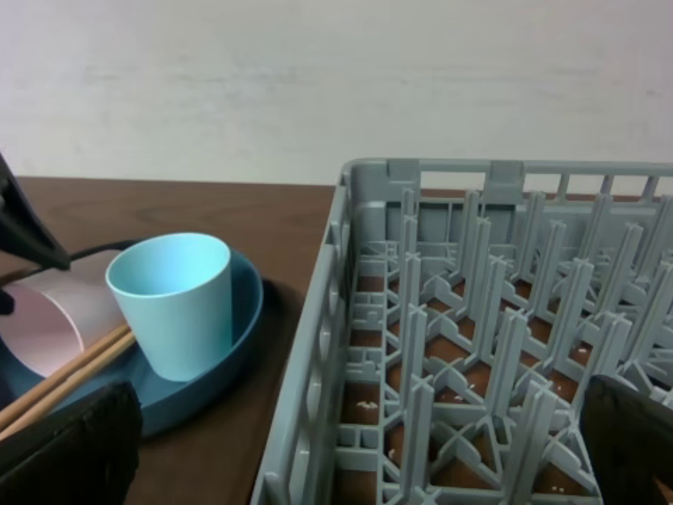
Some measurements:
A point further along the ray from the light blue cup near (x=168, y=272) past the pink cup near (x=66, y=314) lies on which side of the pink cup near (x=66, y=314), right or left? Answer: left
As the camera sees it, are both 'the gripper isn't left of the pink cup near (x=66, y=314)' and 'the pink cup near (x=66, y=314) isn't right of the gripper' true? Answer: yes
